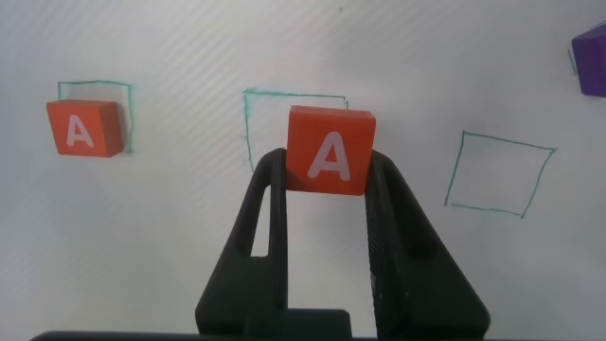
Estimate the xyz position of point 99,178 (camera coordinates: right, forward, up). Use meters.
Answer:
(-0.127, 0.193, -0.003)

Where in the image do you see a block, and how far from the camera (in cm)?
(329,151), 10.7 cm

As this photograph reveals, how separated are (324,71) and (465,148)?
0.295 feet

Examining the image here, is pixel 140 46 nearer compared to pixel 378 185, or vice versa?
pixel 378 185

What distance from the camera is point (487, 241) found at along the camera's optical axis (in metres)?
0.192

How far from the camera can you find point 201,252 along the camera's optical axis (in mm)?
208

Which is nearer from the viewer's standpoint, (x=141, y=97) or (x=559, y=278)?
(x=141, y=97)

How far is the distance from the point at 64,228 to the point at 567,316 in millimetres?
351

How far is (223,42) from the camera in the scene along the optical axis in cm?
16.0

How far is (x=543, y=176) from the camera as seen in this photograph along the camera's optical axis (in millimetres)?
175

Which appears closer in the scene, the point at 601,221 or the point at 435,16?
the point at 435,16

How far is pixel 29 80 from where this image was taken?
173 millimetres

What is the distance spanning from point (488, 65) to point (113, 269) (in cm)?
26.9

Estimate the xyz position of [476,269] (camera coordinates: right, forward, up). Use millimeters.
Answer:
(116, 200, -63)

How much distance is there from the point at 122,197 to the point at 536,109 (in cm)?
24.8

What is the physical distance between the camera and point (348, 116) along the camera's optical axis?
10.3 centimetres

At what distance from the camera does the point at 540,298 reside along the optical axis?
206mm

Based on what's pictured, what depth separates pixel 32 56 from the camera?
0.552 ft
